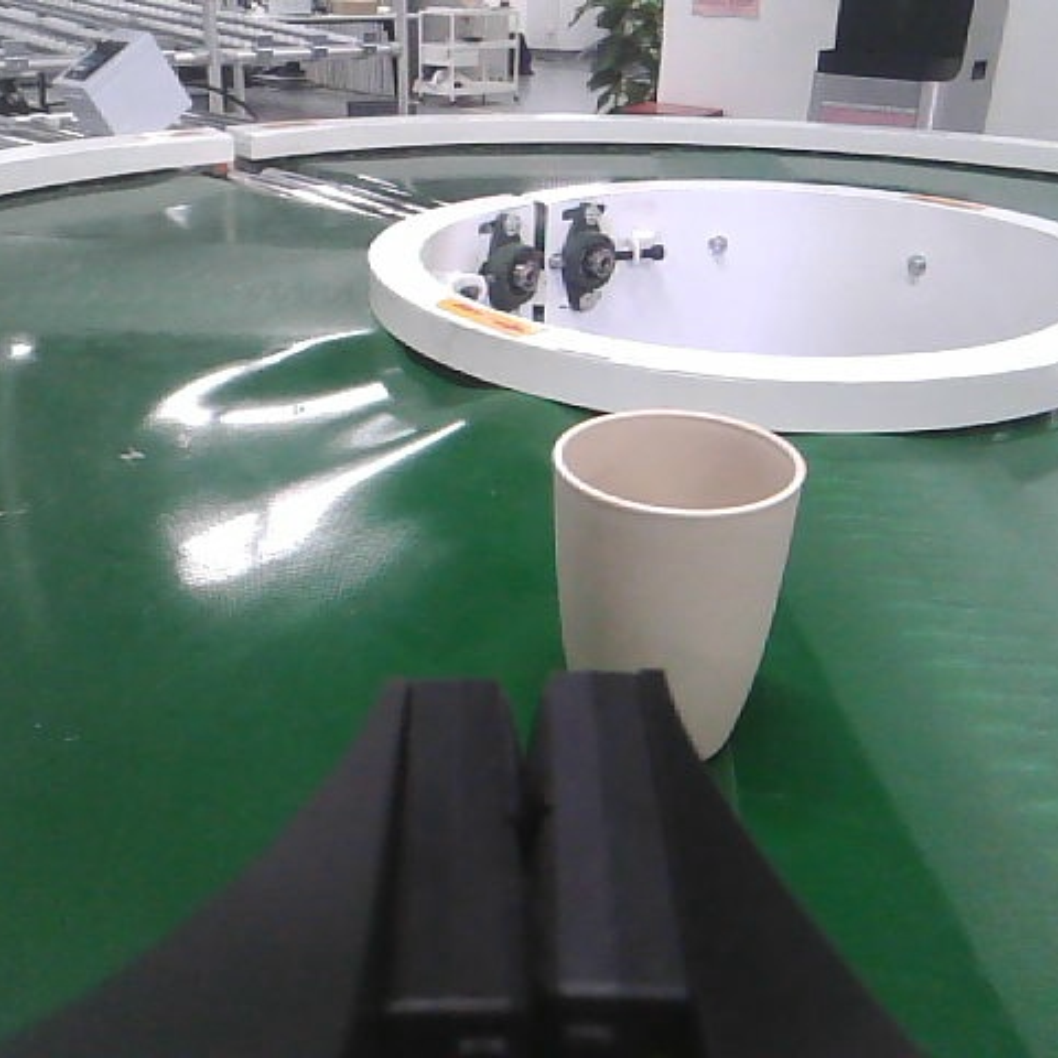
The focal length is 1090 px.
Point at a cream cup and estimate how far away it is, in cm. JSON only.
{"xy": [679, 569], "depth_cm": 30.9}
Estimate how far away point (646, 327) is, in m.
1.13
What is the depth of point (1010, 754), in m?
0.37
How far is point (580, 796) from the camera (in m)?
0.10
